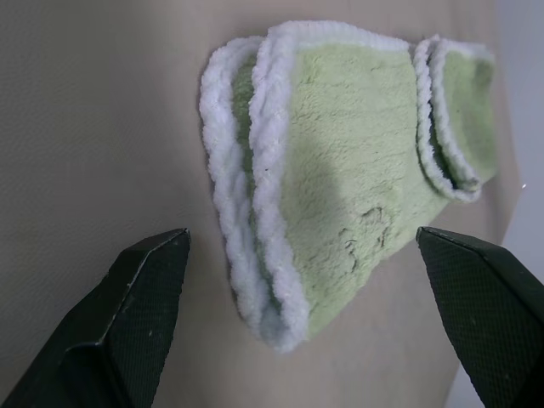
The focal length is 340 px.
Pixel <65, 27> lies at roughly 8 cm from the camera.
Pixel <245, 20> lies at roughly 13 cm from the camera.
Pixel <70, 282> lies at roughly 8 cm from the camera.
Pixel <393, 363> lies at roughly 20 cm from the camera.
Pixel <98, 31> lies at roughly 9 cm from the camera.
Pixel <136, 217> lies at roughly 9 cm from the camera.
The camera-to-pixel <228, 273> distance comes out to 11 cm.
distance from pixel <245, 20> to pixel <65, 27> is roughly 7 cm
